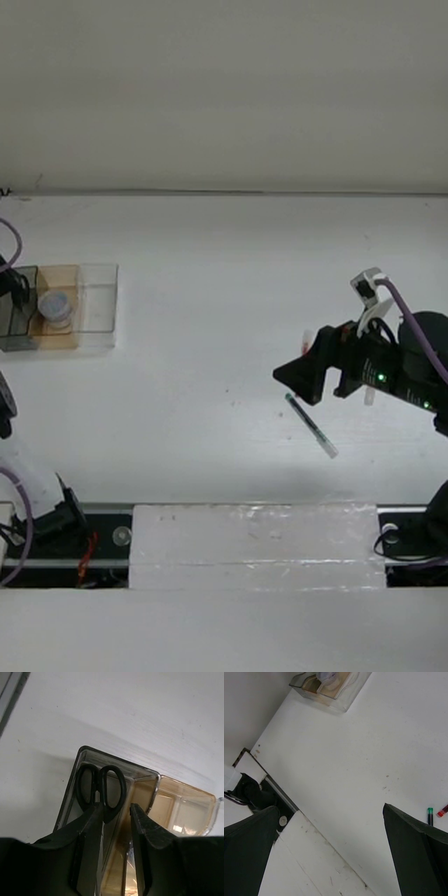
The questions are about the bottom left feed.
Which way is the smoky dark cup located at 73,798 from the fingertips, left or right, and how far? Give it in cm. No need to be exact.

5 cm to the left to line up with the smoky dark cup located at 73,798.

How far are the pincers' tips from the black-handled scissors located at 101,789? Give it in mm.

My estimate: 42 mm.

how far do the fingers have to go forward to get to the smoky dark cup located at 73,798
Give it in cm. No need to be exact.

Still 4 cm.

